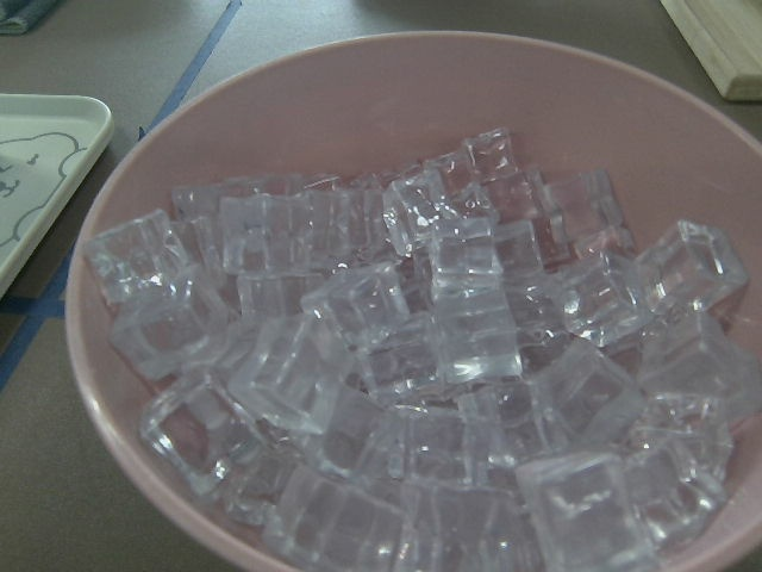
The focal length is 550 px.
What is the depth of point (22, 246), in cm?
27.1
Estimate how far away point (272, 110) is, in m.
0.218
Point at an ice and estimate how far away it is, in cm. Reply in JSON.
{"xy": [588, 527], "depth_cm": 11.8}
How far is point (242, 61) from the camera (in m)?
0.398
